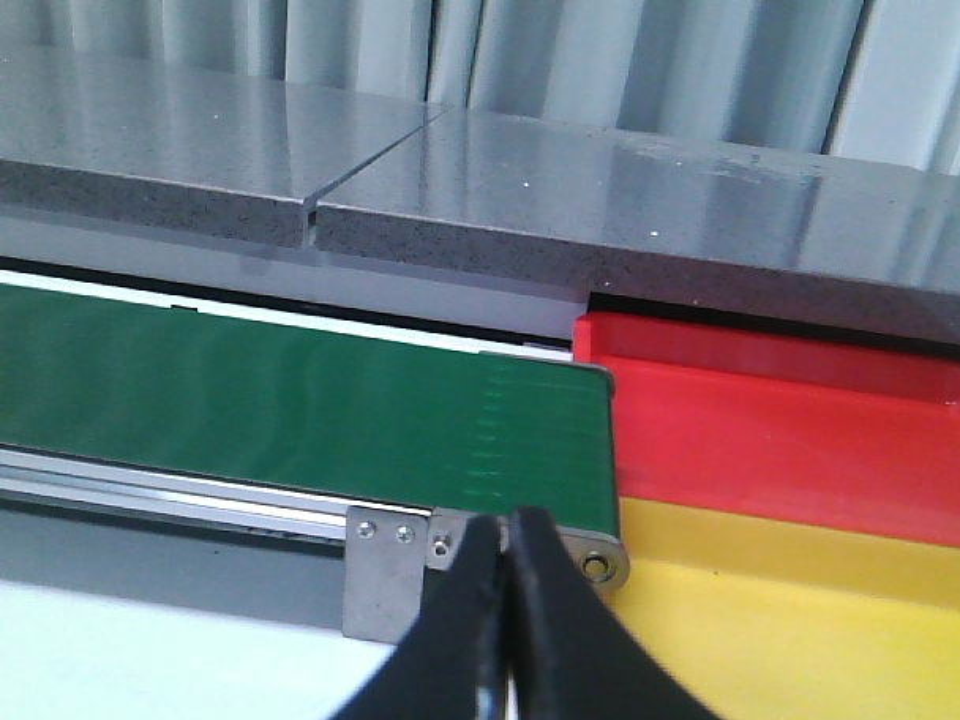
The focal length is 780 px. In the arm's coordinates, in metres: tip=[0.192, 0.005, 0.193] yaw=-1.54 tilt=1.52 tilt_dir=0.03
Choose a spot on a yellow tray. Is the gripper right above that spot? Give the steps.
Yellow tray: pixel (790, 632)
Where the gripper would land: below the image
Offset right in the image: about 0.146 m
Offset up in the image: about 0.192 m
Image right, in the arm's axes = (cos(yaw), sin(yaw)) = (cos(-1.54), sin(-1.54)) = (0.031, -1.000)
Image up, in the arm's axes = (-sin(yaw), cos(yaw)) = (1.000, 0.031)
Move = offset right * image right + offset up * image up = 0.146 * (0.031, -1.000) + 0.192 * (1.000, 0.031) = (0.197, -0.140) m
Goal = tip + move = (0.192, 0.005) + (0.197, -0.140) = (0.389, -0.135) m
Length of the move = sqrt(0.197^2 + (-0.140)^2) = 0.242 m
Lined up (within 0.02 m)? 0.242 >= 0.02, so no
